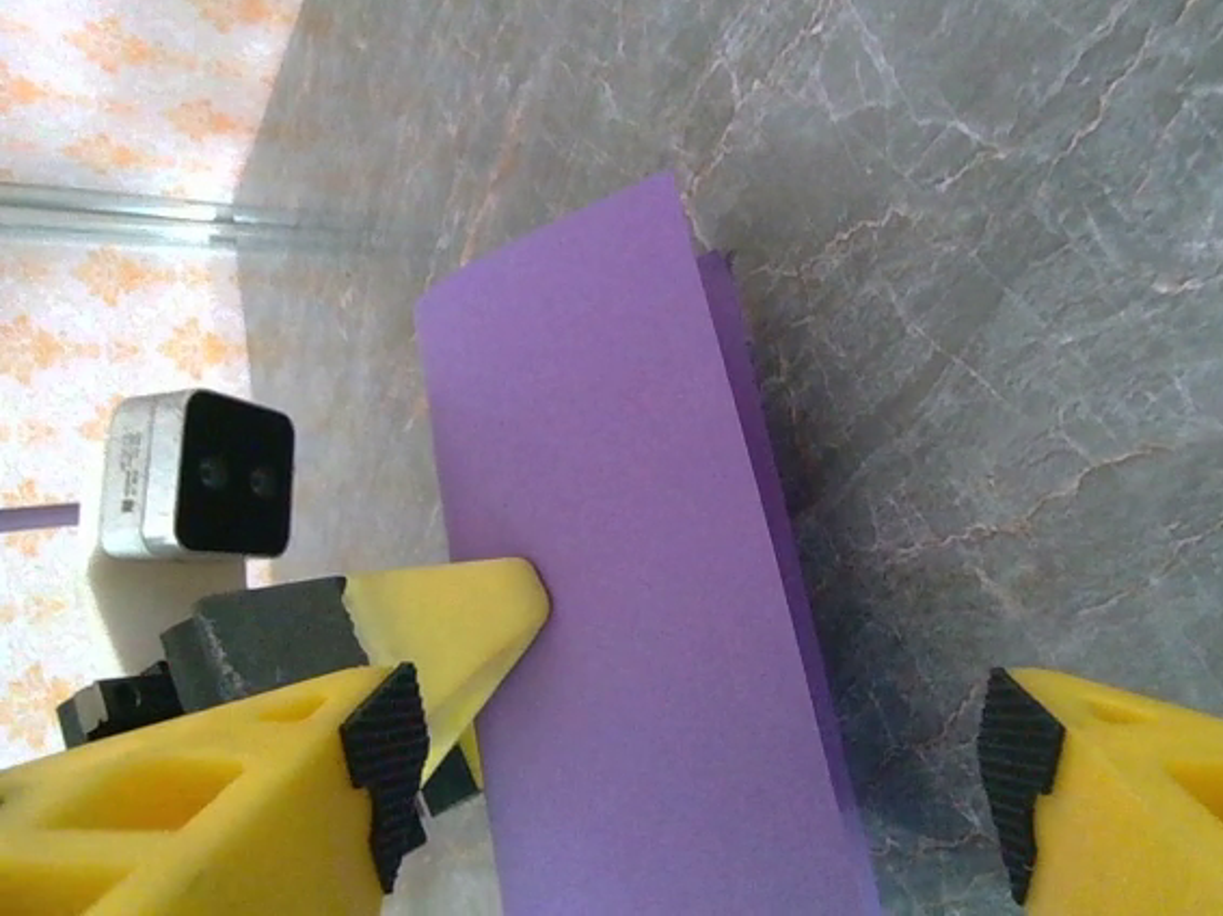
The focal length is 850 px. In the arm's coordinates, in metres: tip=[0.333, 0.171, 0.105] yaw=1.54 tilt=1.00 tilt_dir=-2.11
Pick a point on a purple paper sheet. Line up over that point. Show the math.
Purple paper sheet: at (660, 744)
Going straight down, the gripper lands at: (1114, 582)
Gap right in the image ≈ -0.066 m
Gap up in the image ≈ -0.038 m
Image right, in the arm's axes = (cos(yaw), sin(yaw)) = (cos(1.54), sin(1.54)) = (0.031, 1.000)
Image up, in the arm's axes = (-sin(yaw), cos(yaw)) = (-1.000, 0.031)
Move = gap right · image right + gap up · image up = -0.066 · (0.031, 1.000) + (-0.038) · (-1.000, 0.031) = (0.036, -0.067) m
Target = tip + move = (0.333, 0.171) + (0.036, -0.067) = (0.369, 0.104) m
Length of the move = √(0.036² + (-0.067)²) = 0.076 m
Lined up before moving (within 0.02 m)? 0.076 ≥ 0.02, so no
